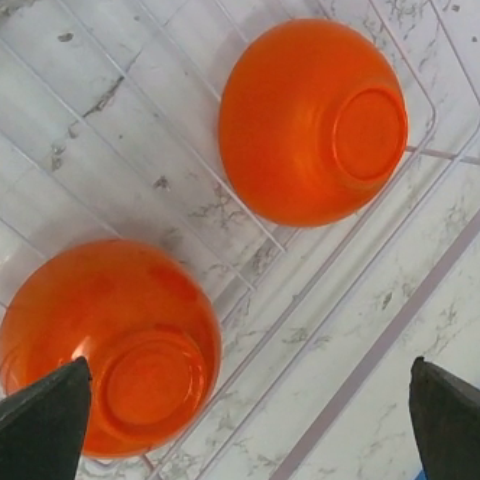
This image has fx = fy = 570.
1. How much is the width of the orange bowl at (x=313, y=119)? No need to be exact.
Around 0.10 meters
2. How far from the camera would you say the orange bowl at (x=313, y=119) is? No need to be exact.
Around 0.26 meters
